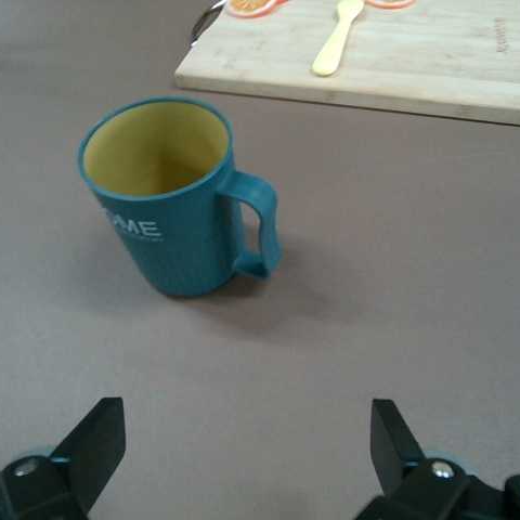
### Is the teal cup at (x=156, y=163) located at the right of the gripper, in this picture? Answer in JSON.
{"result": false}

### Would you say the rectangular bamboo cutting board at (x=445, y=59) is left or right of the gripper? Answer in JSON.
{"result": "right"}

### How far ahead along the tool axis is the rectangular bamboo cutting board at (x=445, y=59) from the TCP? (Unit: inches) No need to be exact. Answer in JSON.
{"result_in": 10}

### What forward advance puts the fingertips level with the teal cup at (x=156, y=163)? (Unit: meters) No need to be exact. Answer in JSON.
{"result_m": 0.12}

